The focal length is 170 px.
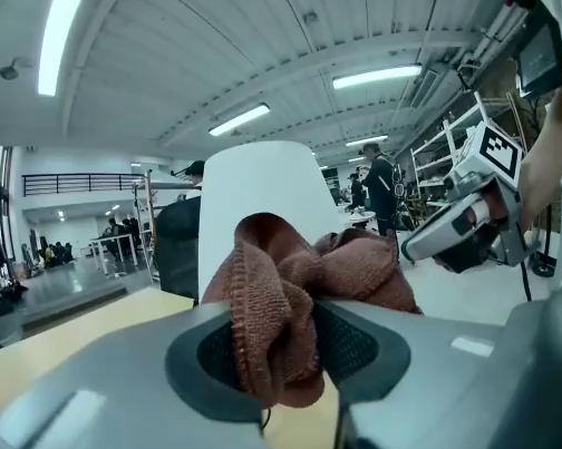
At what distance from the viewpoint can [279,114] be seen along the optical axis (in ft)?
9.802

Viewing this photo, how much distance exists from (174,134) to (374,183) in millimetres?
3529

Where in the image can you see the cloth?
(288,281)

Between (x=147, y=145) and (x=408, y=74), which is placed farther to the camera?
(x=147, y=145)

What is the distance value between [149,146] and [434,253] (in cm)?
428.9

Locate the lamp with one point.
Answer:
[262,182]

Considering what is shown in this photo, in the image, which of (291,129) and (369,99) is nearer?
(369,99)

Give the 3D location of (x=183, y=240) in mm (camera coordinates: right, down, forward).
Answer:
(-428, 73, 682)

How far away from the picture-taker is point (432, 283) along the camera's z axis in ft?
4.464

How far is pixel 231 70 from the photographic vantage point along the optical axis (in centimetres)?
161.1

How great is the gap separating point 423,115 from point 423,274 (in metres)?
4.305

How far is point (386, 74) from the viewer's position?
1.408 m

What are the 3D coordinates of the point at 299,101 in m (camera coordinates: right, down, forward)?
(0.333, -2.247, 2.614)

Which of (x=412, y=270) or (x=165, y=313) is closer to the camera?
(x=165, y=313)

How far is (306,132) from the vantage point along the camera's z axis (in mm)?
3744

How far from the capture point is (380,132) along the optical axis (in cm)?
411.7

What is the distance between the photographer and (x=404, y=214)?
1.800m

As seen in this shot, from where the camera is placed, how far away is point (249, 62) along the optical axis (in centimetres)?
153.4

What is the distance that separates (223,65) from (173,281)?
7.736 feet
